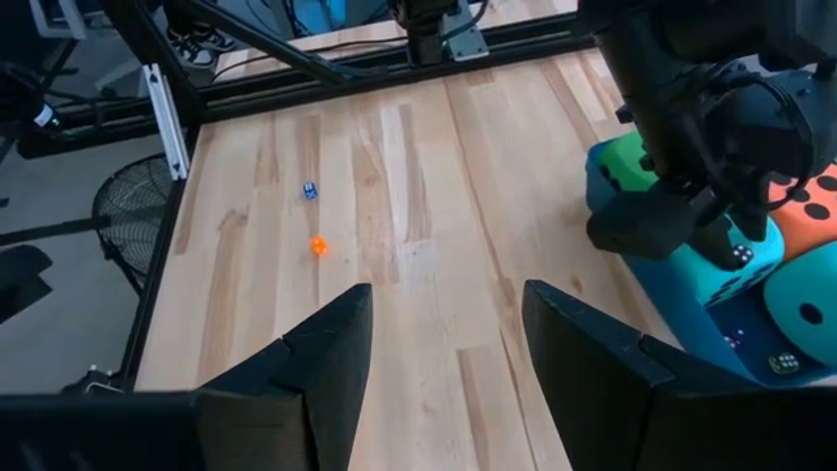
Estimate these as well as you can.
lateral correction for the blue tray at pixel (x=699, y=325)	right
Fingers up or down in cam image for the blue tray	down
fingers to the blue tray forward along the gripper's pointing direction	19.0 centimetres
